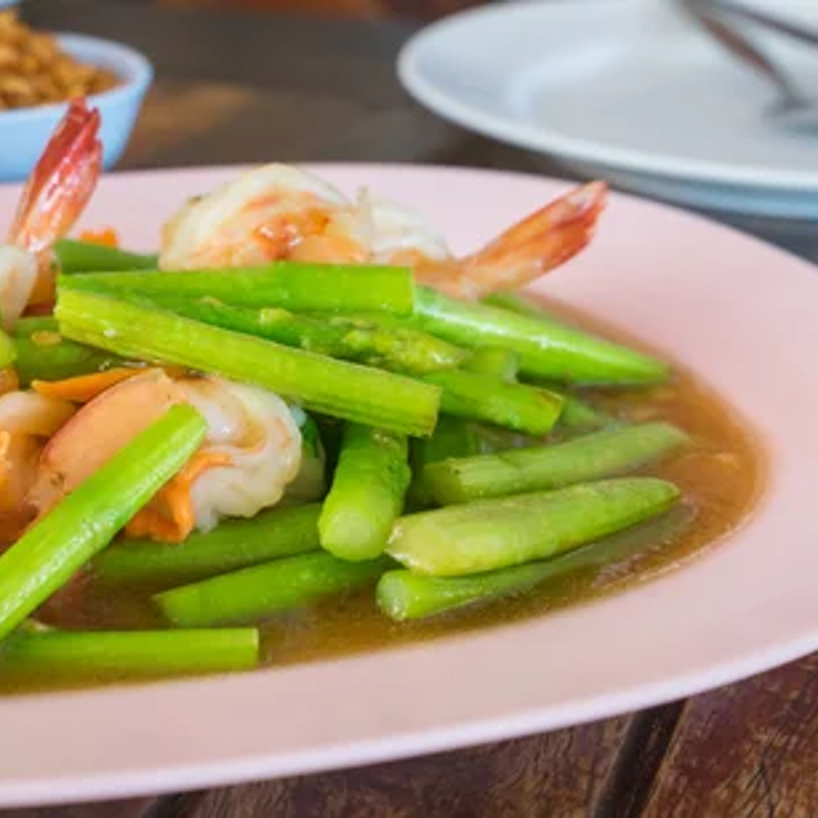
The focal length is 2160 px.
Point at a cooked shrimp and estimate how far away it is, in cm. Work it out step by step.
Position in the image: (366, 230)
Edge pixels: (169, 225), (590, 241)
Size in the image = sqrt((590 - 169)^2 + (241 - 225)^2) = 421 px
True size ≈ 7.8 cm
Distance = focal length * true size / size in the image = 2160 * 7.8 / 421 = 40.0 cm
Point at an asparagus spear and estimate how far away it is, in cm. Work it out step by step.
Position in the image: (251, 363)
Edge pixels: (57, 307), (435, 414)
Size in the image = sqrt((435 - 57)^2 + (414 - 307)^2) = 393 px
True size ≈ 6.6 cm
Distance = focal length * true size / size in the image = 2160 * 6.6 / 393 = 36.3 cm
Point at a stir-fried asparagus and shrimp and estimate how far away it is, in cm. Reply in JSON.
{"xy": [139, 432], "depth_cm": 34.9}
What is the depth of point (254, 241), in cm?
39.5
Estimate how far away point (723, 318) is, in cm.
42.3
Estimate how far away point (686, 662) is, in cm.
30.4
